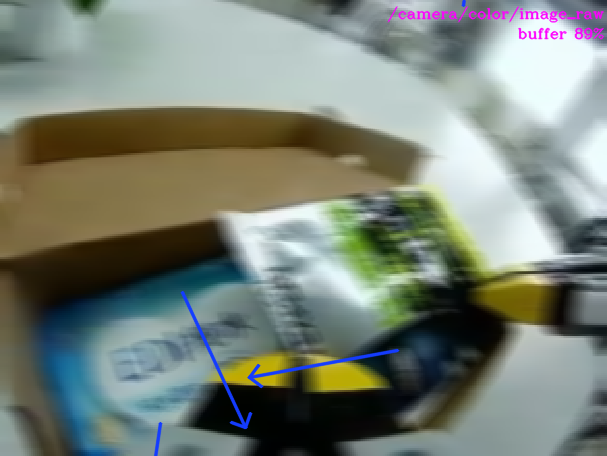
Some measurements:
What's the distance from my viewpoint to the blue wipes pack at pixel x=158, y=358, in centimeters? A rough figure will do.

14 cm

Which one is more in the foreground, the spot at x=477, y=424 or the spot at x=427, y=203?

the spot at x=427, y=203

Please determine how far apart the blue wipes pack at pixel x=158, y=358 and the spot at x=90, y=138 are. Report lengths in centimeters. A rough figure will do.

19 cm

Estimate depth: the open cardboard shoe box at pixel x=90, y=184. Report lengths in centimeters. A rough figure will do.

17 cm

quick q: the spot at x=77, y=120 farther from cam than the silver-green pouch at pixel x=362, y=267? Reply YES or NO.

YES

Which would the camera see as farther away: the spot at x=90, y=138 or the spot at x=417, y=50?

the spot at x=417, y=50

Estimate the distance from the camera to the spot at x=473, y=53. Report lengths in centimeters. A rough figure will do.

249 cm

